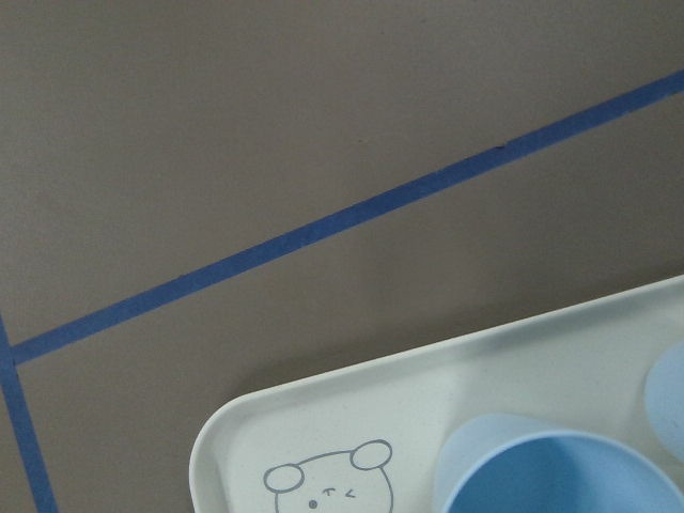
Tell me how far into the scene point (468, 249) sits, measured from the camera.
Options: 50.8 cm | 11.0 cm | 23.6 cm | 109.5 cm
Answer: 23.6 cm
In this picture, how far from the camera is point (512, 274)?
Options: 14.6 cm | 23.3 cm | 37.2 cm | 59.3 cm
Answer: 23.3 cm
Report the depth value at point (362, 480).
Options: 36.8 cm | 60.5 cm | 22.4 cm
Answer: 22.4 cm
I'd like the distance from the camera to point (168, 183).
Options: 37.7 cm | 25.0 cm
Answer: 25.0 cm
